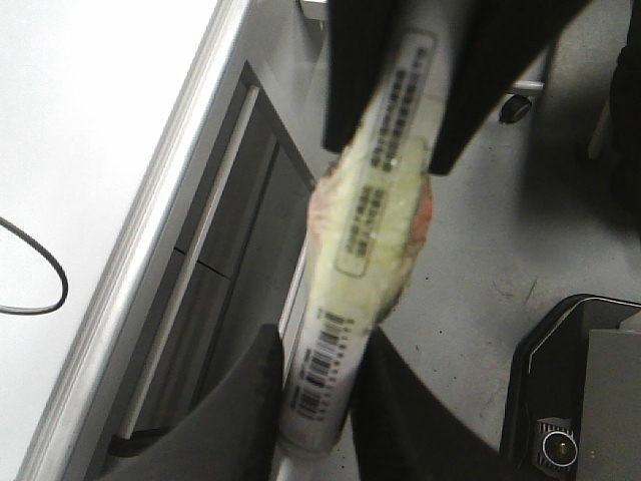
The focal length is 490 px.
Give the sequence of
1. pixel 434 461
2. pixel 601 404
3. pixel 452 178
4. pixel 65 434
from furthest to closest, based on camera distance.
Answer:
pixel 452 178
pixel 601 404
pixel 65 434
pixel 434 461

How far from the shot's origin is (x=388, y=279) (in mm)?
96

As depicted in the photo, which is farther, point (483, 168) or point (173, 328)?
point (483, 168)

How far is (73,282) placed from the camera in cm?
24.8

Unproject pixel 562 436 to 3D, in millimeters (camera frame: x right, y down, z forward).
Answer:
(359, 321, 742)

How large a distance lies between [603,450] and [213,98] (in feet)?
2.287

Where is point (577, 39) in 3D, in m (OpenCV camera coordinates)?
(0.591, -0.417, 1.149)

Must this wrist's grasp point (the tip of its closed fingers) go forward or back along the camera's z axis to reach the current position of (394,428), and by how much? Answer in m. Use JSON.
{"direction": "back", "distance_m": 0.031}

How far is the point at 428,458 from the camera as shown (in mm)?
72

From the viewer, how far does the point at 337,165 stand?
98mm

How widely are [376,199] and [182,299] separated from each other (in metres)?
0.331

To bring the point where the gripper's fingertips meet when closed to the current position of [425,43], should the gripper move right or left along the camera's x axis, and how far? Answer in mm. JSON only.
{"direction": "right", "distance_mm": 18}

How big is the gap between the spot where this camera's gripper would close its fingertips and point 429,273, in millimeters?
949

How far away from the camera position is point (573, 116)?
1.084m

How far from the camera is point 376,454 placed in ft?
0.307

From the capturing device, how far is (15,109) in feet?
0.763

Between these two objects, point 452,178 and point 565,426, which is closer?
point 565,426

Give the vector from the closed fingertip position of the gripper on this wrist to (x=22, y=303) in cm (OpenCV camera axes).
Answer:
(-13.9, 0.6, 11.7)

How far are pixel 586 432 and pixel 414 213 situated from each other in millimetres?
798

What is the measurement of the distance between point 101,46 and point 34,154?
0.219ft

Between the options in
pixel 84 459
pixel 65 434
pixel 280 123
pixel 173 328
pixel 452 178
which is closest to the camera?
pixel 65 434

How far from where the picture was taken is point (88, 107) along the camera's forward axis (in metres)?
0.255

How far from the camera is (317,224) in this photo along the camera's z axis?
0.102 m

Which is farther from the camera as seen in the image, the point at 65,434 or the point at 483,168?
the point at 483,168

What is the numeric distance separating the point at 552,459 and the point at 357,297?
2.616ft

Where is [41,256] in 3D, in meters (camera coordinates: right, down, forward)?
(-0.134, 0.017, 0.239)

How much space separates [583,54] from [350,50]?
1254 millimetres
